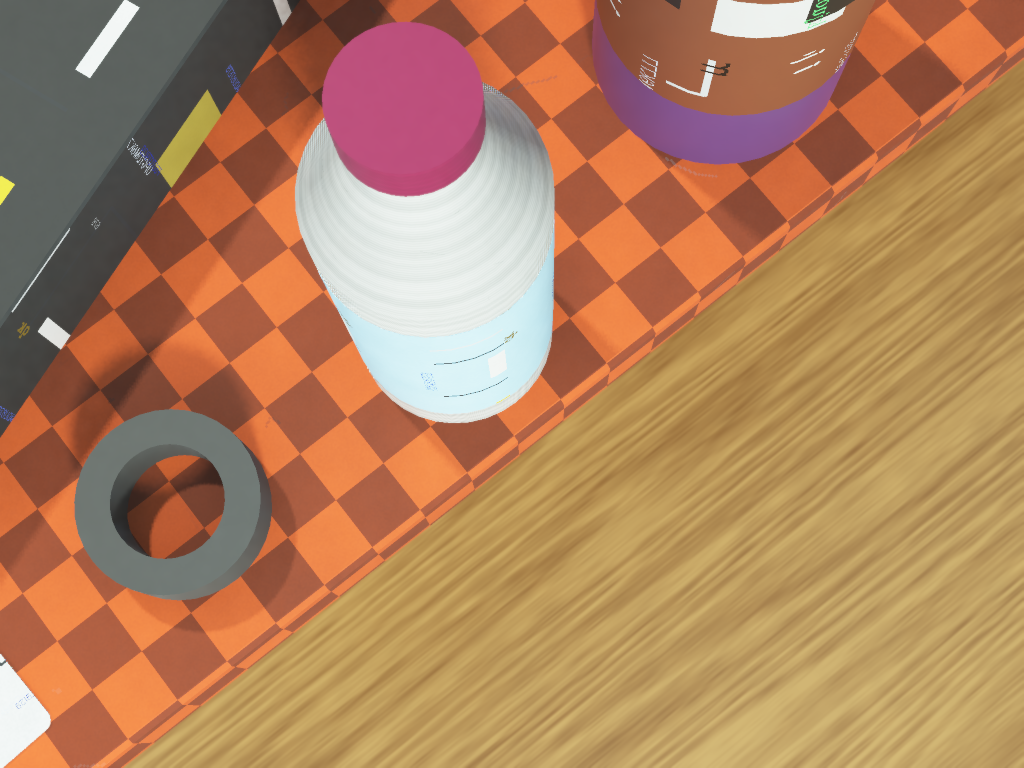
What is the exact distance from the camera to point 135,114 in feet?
1.445

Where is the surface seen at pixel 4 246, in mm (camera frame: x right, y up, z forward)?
(-137, 37, 433)

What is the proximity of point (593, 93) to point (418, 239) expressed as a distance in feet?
0.587

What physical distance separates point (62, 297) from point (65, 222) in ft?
0.095

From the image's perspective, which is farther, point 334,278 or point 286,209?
point 286,209

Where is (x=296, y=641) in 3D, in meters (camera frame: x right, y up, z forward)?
(-0.158, -0.188, 1.177)

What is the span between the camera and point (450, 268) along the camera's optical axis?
0.333 metres

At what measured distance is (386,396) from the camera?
47.0cm

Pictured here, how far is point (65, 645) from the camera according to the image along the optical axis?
45.7cm

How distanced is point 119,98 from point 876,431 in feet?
2.806

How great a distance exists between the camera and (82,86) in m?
0.442

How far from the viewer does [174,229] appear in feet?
1.581

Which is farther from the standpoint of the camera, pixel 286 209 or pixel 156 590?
pixel 286 209

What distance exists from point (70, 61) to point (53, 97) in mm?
11

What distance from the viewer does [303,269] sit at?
47.9 cm

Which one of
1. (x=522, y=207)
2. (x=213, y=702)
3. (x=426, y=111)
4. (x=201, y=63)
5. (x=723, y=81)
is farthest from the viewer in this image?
(x=213, y=702)

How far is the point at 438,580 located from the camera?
1.184m
